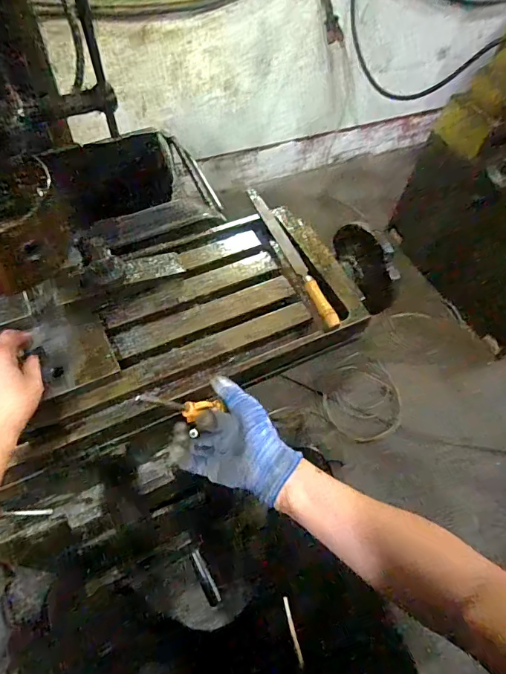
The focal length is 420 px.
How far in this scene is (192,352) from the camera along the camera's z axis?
516mm

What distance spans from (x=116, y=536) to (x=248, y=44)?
1630mm

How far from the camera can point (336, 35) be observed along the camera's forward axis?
1.575m

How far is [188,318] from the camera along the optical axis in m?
0.537

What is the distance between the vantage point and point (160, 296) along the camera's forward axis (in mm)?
549

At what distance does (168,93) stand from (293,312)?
1.346 metres

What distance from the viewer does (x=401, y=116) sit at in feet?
6.695

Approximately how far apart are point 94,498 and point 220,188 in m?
1.639

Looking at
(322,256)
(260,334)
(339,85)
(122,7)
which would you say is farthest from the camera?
(339,85)

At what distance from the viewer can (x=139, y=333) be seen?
20.77 inches

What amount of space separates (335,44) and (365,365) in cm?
121.2

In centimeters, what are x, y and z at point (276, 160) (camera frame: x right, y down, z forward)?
(10.8, -84.5, 203.0)

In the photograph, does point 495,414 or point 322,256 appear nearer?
point 322,256

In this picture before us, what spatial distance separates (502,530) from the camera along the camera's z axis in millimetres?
1295

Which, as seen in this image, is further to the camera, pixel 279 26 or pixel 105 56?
pixel 279 26

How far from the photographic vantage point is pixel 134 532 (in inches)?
23.58

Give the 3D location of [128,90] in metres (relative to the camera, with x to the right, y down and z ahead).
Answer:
(-0.438, -0.864, 1.464)

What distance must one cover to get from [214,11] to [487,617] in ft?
5.538

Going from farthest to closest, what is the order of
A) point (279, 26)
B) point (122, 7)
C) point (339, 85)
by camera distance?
point (339, 85) > point (279, 26) > point (122, 7)

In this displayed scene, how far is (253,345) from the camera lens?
565mm

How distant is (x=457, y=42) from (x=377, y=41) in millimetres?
393

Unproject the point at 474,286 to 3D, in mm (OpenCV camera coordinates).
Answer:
(757, -174, 1473)

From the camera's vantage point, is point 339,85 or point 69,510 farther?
point 339,85
